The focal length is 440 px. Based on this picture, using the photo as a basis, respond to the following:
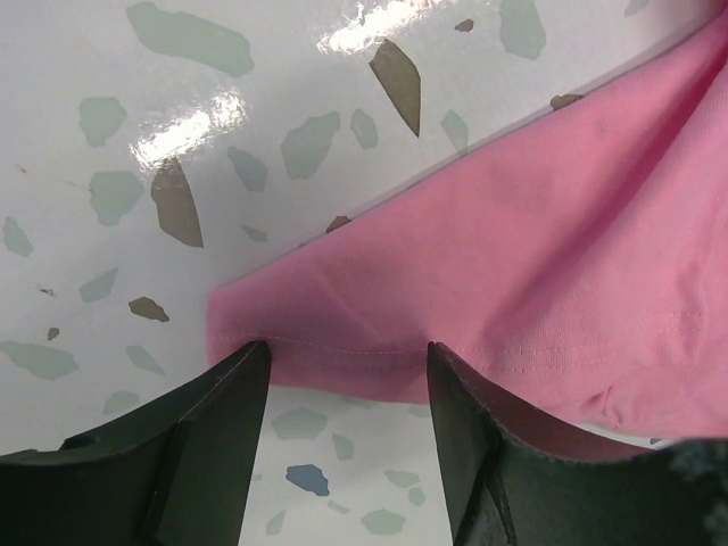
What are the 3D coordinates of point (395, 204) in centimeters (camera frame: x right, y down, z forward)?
(0.7, -2.2, 13.8)

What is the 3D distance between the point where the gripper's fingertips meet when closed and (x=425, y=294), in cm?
3.2

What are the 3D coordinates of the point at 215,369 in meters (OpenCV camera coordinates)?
(-0.040, 0.024, 0.113)

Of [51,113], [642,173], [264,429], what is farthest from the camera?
[264,429]

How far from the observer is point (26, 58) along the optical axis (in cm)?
11.2

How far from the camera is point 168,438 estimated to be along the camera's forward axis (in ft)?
0.24

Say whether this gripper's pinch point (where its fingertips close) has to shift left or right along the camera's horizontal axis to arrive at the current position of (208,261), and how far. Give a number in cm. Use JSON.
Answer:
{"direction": "left", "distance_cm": 4.3}

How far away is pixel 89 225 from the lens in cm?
12.9

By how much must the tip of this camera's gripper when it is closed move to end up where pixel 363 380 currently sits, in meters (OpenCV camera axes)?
(0.005, 0.013, 0.012)

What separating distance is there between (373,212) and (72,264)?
9.3 cm

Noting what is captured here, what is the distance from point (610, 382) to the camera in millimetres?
167

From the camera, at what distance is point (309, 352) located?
153mm

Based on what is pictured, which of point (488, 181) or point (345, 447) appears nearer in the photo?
point (488, 181)

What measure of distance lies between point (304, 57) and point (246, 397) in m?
0.09

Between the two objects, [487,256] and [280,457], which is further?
[280,457]

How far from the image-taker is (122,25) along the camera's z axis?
112 mm

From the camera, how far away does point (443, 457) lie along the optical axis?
11.8 cm

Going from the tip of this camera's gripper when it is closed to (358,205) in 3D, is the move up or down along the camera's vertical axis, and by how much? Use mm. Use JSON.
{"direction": "up", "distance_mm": 47}

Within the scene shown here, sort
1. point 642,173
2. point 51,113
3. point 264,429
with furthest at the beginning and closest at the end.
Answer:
point 264,429 > point 642,173 > point 51,113

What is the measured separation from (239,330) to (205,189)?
4.7cm

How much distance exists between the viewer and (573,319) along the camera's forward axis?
153 millimetres

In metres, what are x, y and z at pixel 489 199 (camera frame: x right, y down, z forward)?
(0.037, -0.024, 0.140)

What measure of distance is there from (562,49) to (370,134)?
0.06m

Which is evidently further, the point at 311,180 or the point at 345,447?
the point at 345,447

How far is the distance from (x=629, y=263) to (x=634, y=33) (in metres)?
0.07

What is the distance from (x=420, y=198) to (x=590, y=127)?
0.06m

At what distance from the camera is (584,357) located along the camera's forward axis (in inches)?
6.26
